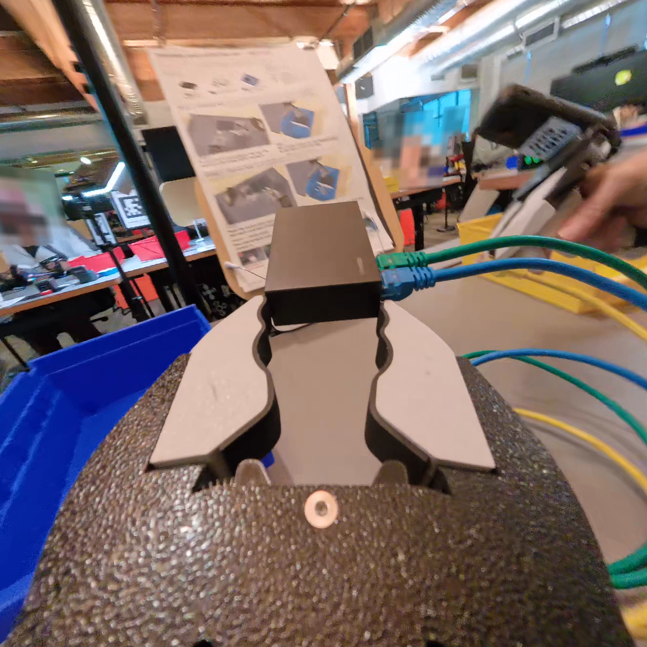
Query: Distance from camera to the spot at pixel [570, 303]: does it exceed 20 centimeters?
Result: Yes
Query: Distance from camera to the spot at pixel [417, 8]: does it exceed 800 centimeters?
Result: No
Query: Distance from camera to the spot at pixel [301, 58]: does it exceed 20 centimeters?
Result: Yes
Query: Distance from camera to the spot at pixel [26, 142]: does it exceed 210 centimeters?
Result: Yes
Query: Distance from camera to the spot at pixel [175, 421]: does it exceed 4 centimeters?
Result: Yes
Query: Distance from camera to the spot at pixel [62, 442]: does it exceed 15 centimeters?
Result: Yes
